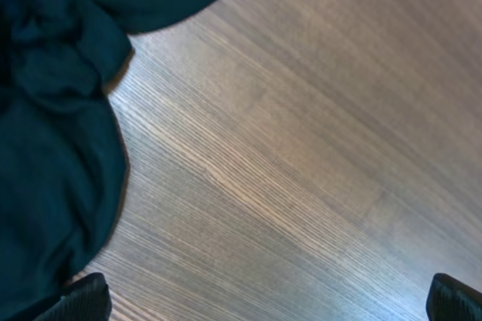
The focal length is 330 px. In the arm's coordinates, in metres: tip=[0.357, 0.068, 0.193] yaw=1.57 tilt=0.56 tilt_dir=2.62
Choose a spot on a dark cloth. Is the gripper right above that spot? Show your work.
Dark cloth: pixel (40, 47)
Where the gripper would land: (199, 216)
Offset right in the image ≈ -0.119 m
Offset up in the image ≈ 0.129 m
Image right, in the arm's axes = (cos(yaw), sin(yaw)) = (cos(1.57), sin(1.57)) = (0.001, 1.000)
Image up, in the arm's axes = (-sin(yaw), cos(yaw)) = (-1.000, 0.001)
Move = offset right × image right + offset up × image up = -0.119 × (0.001, 1.000) + 0.129 × (-1.000, 0.001) = (-0.129, -0.119) m
Goal = tip + move = (0.357, 0.068) + (-0.129, -0.119) = (0.228, -0.051) m
Length of the move = √((-0.129)² + (-0.119)²) = 0.176 m
Lined up (within 0.02 m)? 0.176 ≥ 0.02, so no
